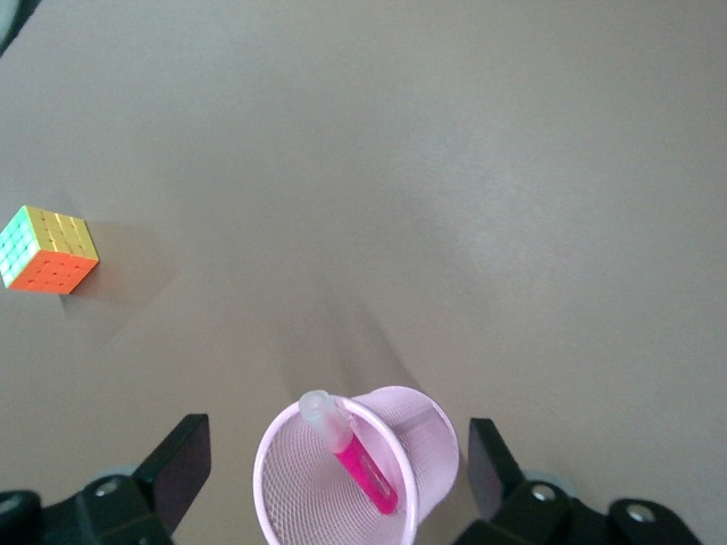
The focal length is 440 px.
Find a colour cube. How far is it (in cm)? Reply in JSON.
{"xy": [47, 246], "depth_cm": 41.3}
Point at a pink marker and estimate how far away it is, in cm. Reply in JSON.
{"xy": [319, 409], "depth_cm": 20.8}
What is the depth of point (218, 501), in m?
0.355
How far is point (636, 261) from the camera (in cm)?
25.1
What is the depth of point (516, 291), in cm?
27.7
